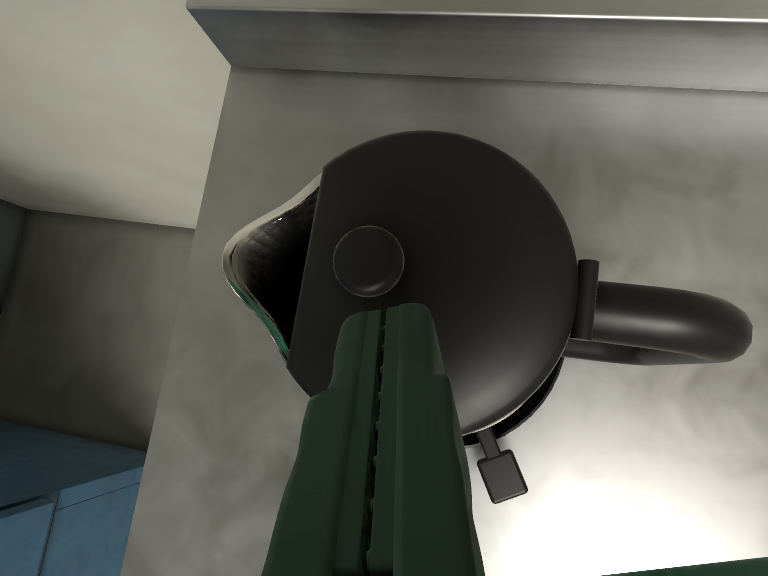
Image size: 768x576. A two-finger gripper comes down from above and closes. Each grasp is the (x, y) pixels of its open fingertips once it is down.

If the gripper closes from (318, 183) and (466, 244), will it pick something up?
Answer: No

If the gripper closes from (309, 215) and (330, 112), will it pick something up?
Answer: No

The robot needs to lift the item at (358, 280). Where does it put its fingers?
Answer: [[312, 297], [429, 238]]

